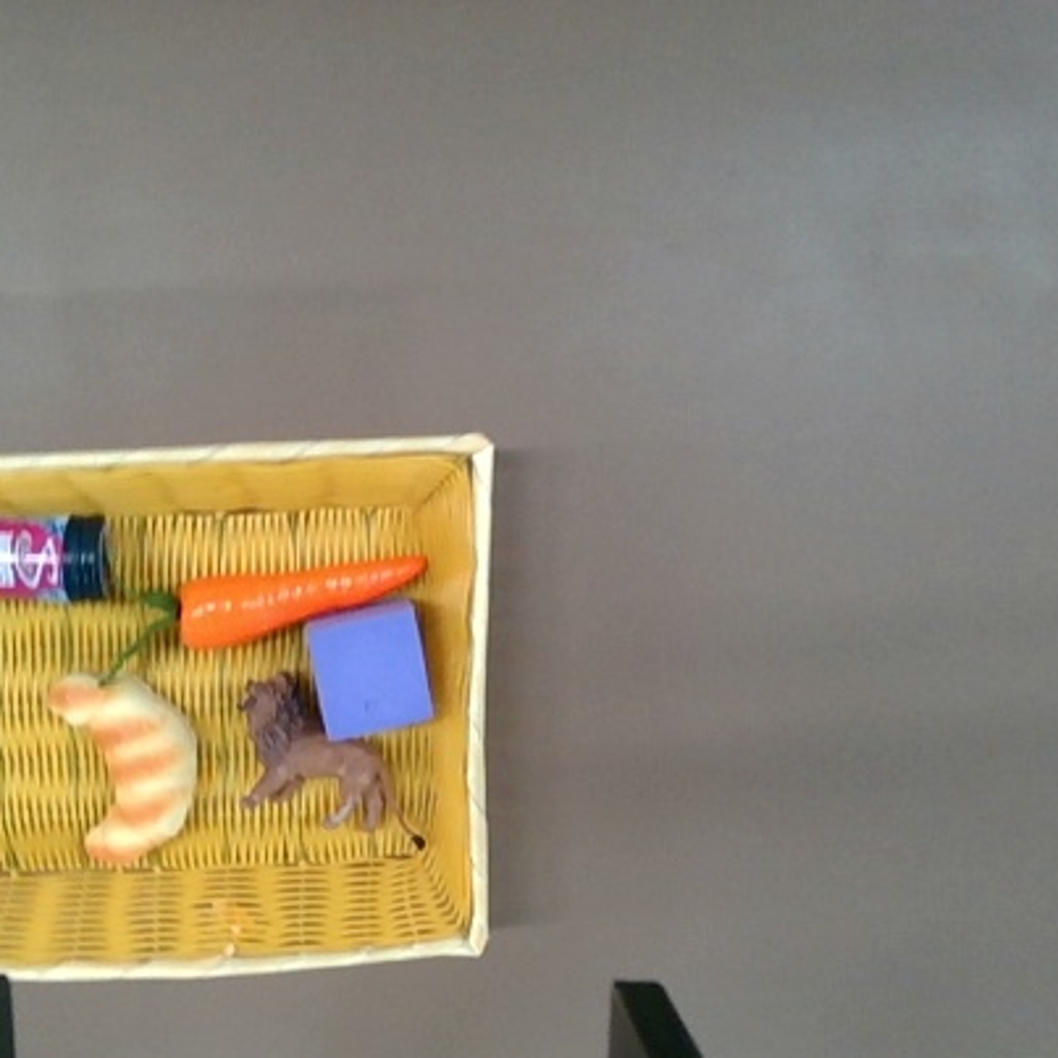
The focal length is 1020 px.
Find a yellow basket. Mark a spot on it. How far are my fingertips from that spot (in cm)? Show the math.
Where the fingertips would meet: pixel (322, 1004), depth: about 16.4 cm
Yellow basket: pixel (468, 683), depth: about 54.0 cm
Ahead = object depth - fingertip depth = 54.0 - 16.4 = 37.6 cm
Right of the fingertips: about 5.3 cm
Down from the fingertips: about -3.3 cm
Straight-line distance = sqrt(ahead^2 + right^2 + down^2) = sqrt(37.6^2 + 5.3^2 + (-3.3)^2) = 38.1 cm
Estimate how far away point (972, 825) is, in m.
0.634
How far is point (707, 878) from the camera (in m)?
0.636
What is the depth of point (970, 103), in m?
0.551
